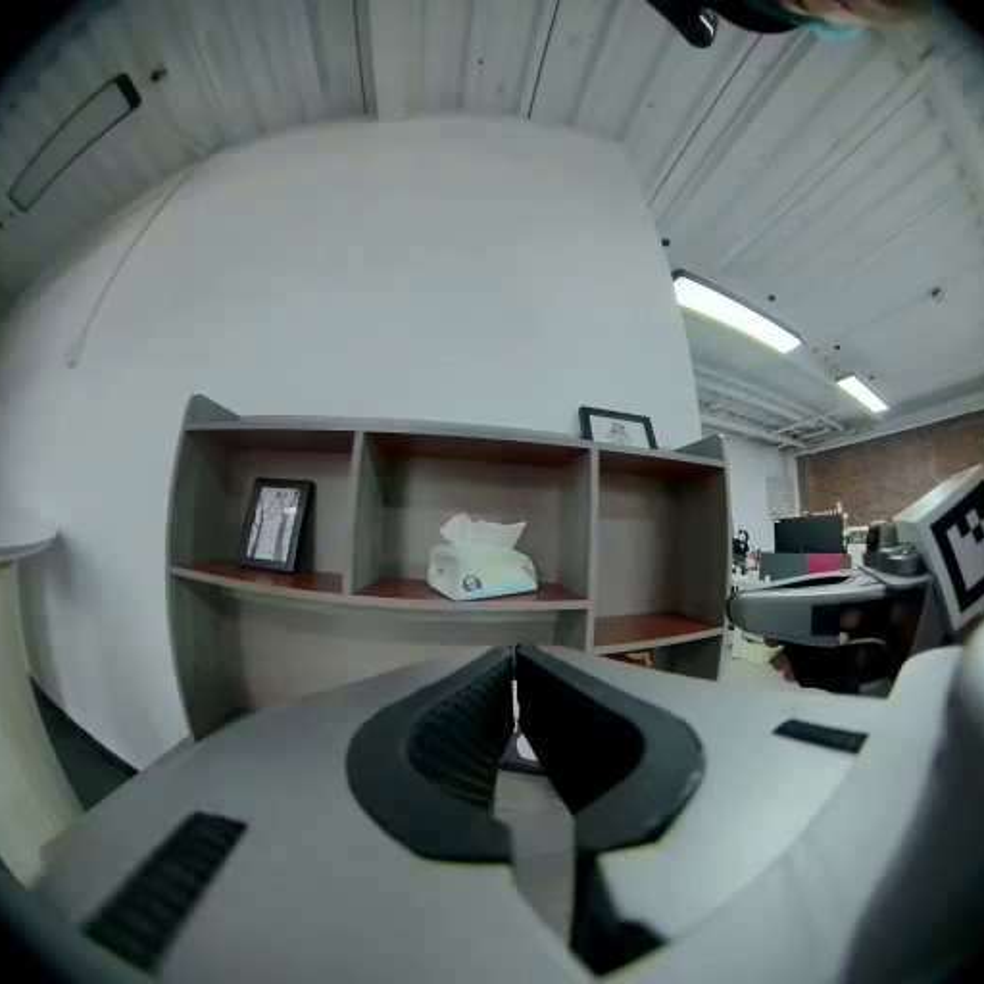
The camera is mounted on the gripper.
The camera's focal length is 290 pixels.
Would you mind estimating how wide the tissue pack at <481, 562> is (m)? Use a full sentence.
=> To fit around the tissue pack at <481, 562>, the fingers should spread 0.098m.
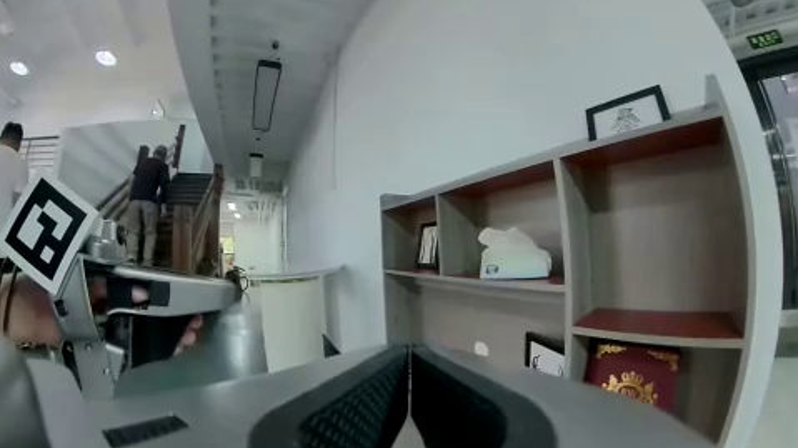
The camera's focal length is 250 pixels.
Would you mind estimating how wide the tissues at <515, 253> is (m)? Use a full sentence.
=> To fit around the tissues at <515, 253>, the fingers should spread 0.129m.
